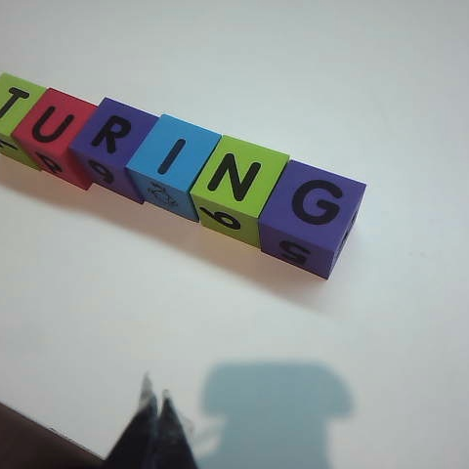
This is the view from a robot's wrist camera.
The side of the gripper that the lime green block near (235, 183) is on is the right.
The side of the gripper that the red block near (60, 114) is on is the left.
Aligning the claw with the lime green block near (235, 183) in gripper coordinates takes 2.9 cm right and 4.2 cm down.
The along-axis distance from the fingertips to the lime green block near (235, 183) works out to 20.4 cm.
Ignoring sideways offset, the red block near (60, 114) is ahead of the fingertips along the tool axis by 27.6 cm.
